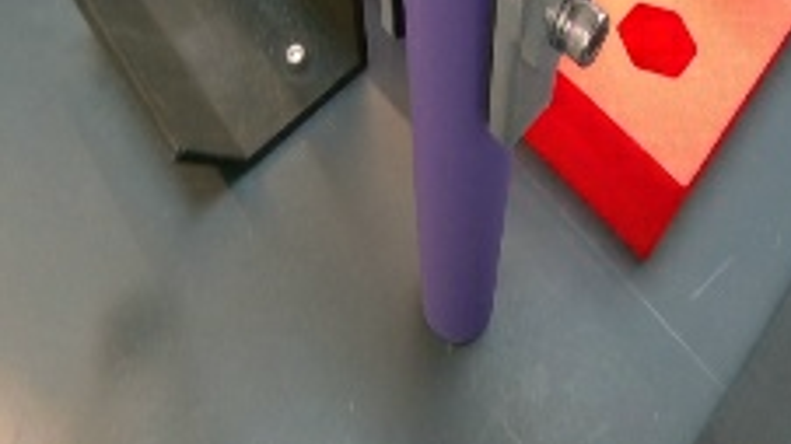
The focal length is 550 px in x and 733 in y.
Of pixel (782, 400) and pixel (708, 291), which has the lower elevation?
pixel (708, 291)
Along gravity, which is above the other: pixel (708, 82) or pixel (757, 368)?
pixel (708, 82)
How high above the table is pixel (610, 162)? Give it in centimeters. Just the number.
3.2
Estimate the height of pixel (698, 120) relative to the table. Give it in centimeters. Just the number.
5.0
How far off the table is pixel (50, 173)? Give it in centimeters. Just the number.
0.0
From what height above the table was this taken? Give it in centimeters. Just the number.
23.0
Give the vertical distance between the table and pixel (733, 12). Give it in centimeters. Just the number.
5.0
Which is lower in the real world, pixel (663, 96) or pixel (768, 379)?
pixel (768, 379)
